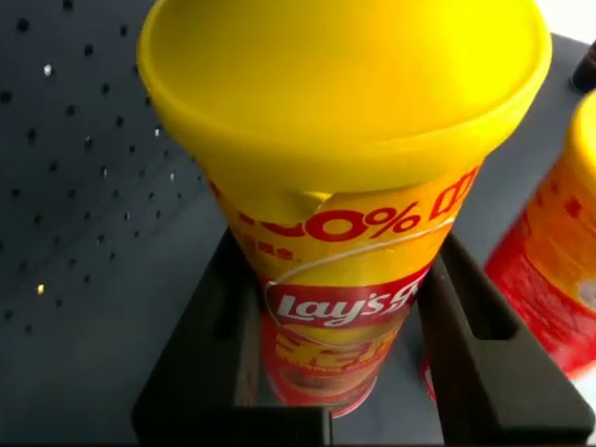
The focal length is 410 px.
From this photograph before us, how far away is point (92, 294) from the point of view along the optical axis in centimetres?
31.7

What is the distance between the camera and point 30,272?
0.881 ft

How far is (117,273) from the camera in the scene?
328 millimetres

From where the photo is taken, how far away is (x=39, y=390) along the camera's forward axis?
0.275 meters

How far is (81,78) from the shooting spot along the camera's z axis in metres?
0.235

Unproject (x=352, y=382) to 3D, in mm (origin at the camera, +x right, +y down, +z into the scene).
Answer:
(17, 50, 128)

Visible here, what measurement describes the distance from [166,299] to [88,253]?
6.5 centimetres

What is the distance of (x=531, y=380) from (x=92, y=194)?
28.0 cm

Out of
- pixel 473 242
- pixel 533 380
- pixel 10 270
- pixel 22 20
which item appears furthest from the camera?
pixel 473 242

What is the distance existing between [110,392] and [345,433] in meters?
0.158

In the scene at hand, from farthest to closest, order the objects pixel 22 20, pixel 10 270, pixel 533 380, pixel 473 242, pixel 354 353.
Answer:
pixel 473 242 > pixel 10 270 > pixel 22 20 > pixel 354 353 > pixel 533 380

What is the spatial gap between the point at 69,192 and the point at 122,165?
0.039 metres

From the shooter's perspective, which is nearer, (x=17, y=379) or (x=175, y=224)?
(x=17, y=379)

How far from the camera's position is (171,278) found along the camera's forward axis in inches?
12.79

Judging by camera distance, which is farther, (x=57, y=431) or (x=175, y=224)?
(x=175, y=224)

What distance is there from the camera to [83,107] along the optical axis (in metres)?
0.245

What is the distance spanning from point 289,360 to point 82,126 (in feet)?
0.684

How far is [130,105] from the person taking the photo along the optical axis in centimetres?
27.0

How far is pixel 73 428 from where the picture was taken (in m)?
0.262

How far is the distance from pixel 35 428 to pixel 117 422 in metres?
0.052

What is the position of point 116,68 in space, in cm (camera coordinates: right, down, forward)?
(-10.9, -9.3, 25.0)

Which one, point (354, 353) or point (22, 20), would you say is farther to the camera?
point (22, 20)

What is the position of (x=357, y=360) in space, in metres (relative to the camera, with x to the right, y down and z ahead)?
(0.017, 0.039, 0.116)
